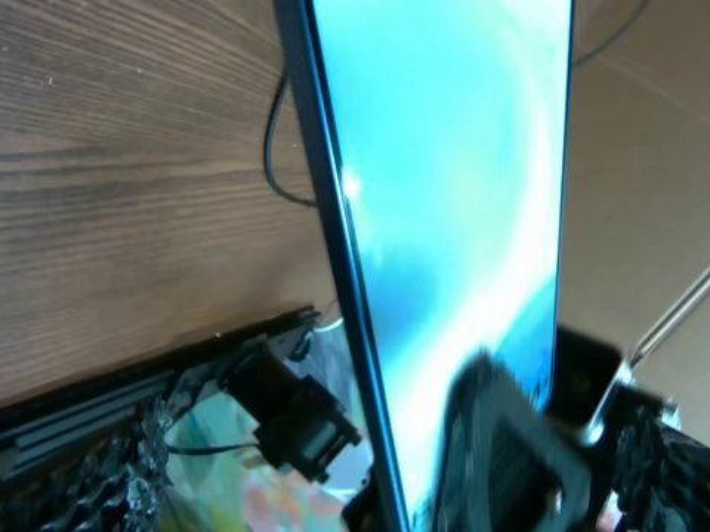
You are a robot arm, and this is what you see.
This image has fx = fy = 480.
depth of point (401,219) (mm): 90
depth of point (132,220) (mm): 325
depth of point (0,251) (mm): 271
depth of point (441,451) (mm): 122
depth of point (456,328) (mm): 111
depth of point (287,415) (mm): 466
